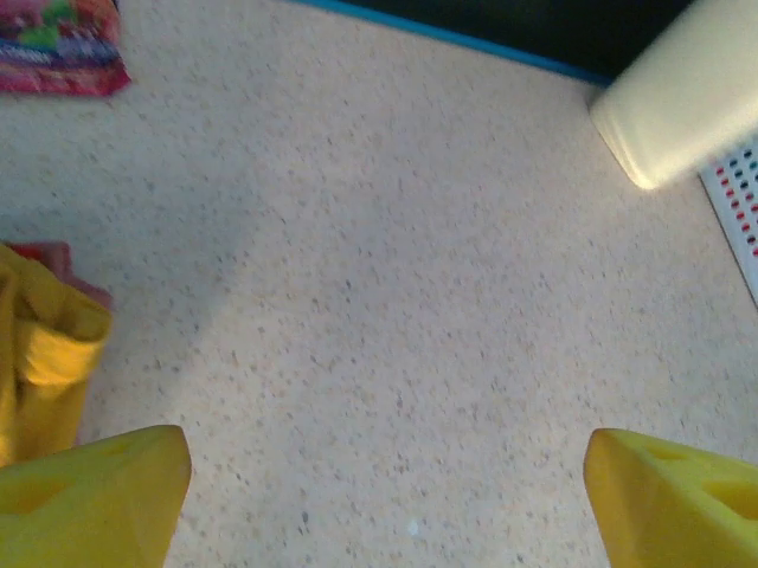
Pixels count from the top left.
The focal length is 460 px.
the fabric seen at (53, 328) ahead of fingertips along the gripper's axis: 8 centimeters
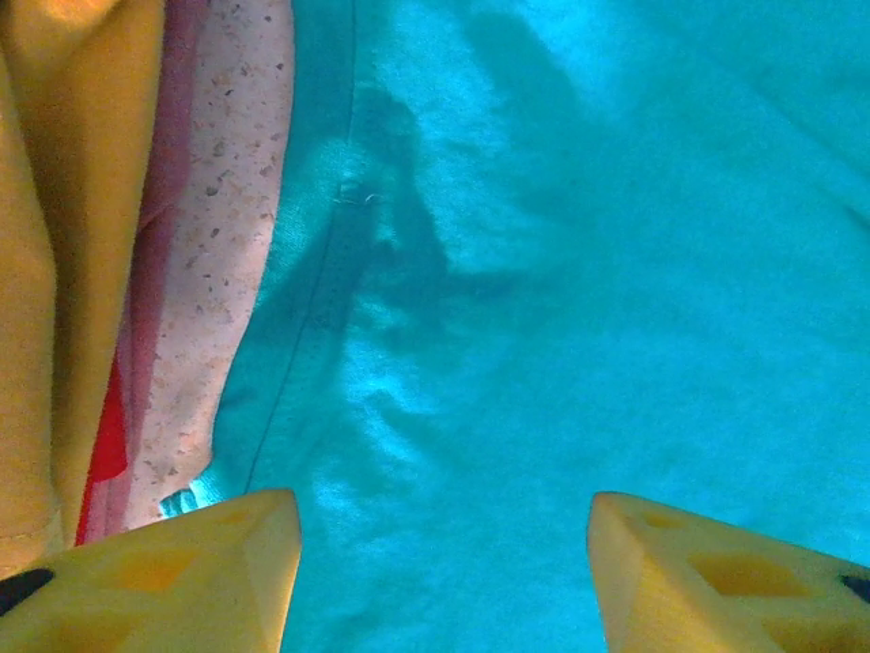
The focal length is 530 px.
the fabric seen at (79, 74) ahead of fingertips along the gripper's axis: 4 centimeters
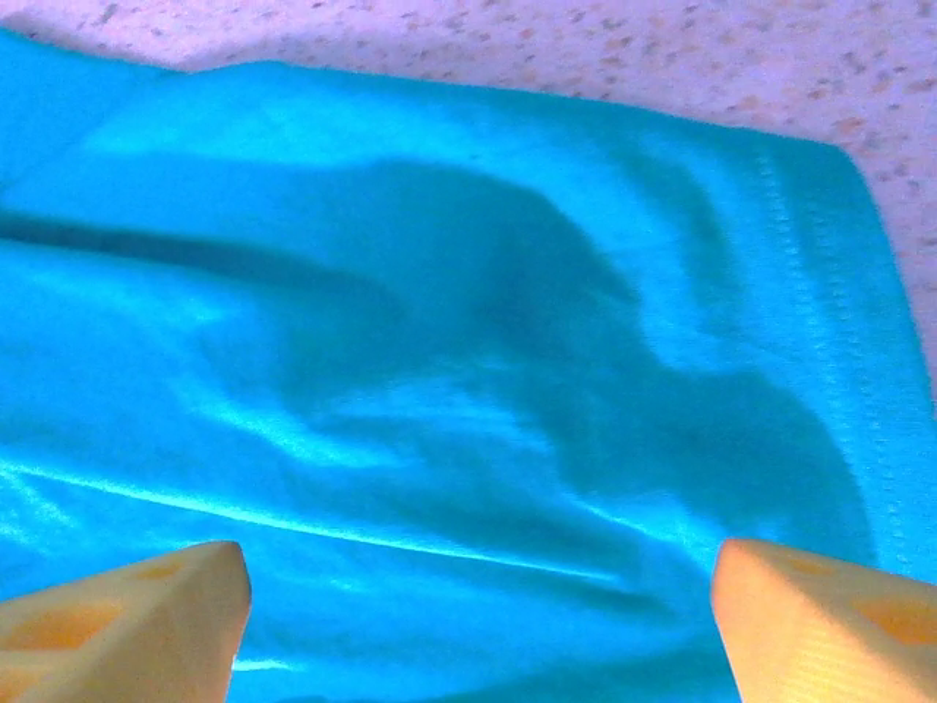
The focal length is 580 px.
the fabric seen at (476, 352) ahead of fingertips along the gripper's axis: 7 centimeters
